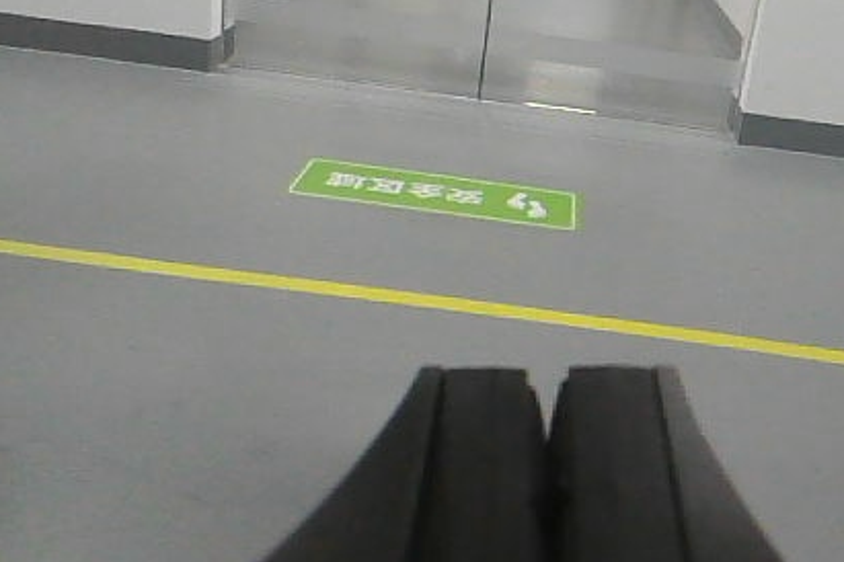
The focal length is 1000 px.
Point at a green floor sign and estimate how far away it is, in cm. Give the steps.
Position in the image: (335, 179)
Edge pixels: (300, 175), (575, 211)
Size in the image = √((575 − 300)² + (211 − 175)²) = 277 px
True size ≈ 75.7 cm
Depth = focal length × true size ÷ size in the image = 1000 × 75.7 ÷ 277 = 273.3 cm
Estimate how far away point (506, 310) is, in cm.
215.5
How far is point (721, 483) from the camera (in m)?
0.11
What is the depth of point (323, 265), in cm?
225.2
